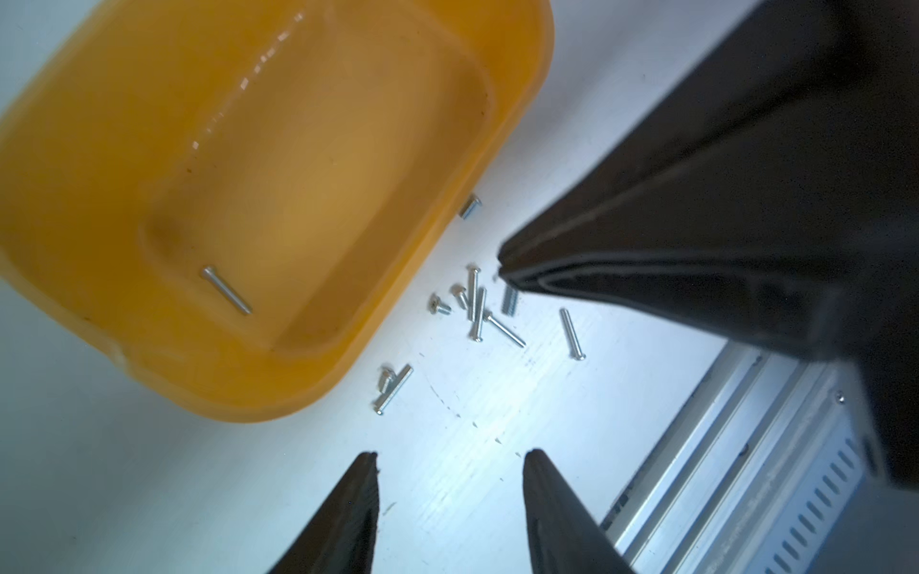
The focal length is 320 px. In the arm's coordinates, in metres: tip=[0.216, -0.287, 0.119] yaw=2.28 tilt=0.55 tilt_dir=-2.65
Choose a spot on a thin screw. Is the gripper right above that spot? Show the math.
Thin screw: at (579, 355)
Where the gripper would land: (433, 380)
Offset right in the picture ≈ 0.098 m
Offset up in the picture ≈ 0.012 m
Picture right, in the arm's axes = (cos(yaw), sin(yaw)) = (cos(2.28), sin(2.28)) = (-0.651, 0.759)
Picture up, in the arm's axes = (-sin(yaw), cos(yaw)) = (-0.759, -0.651)
Move = offset right * picture right + offset up * picture up = 0.098 * (-0.651, 0.759) + 0.012 * (-0.759, -0.651) = (-0.073, 0.067) m
New position = tip + move = (0.216, -0.287) + (-0.073, 0.067) = (0.143, -0.220) m
Distance to move = sqrt((-0.073)^2 + 0.067^2) = 0.099 m
Lined up (within 0.02 m)? 0.099 >= 0.02, so no
